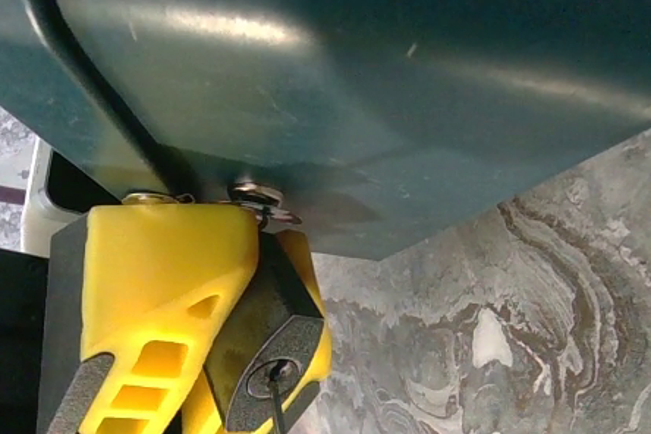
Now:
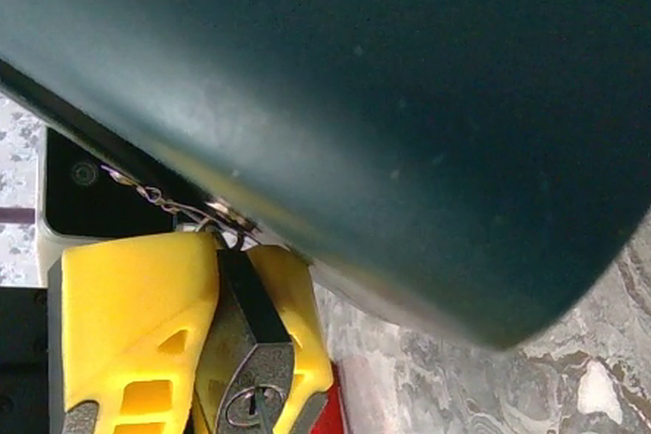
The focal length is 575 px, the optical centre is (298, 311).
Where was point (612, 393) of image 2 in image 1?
[501, 337]
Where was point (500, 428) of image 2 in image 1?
[408, 410]
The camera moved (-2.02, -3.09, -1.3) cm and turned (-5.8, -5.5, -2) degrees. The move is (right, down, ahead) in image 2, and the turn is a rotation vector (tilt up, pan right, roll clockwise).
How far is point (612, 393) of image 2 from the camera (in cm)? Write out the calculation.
In image 1: (501, 337)
Lens distortion: small
With the camera's turn undone = (501, 337) rotated by (5.8, 5.5, 2) degrees = (565, 287)
Disparity in y = 287 - 393 = -106 px
Pixels from centre = 287 - 311 = -24 px
Depth = (focal length * move down - pixels from centre * move ahead) / disparity = (575 * (-3.09) - (-24) * (-1.3)) / (-106) = (-1776.75 - 31.2) / (-106) = -1807.95 / (-106) = 17.1 cm
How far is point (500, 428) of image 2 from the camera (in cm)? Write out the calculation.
In image 1: (408, 410)
Lens distortion: small
With the camera's turn undone = (408, 410) rotated by (5.8, 5.5, 2) degrees = (462, 357)
Disparity in y = 357 - 428 = -71 px
Pixels from centre = 357 - 311 = 46 px
Depth = (focal length * move down - pixels from centre * move ahead) / disparity = (575 * (-3.09) - 46 * (-1.3)) / (-71) = (-1776.75 - (-59.8)) / (-71) = -1716.95 / (-71) = 24.2 cm
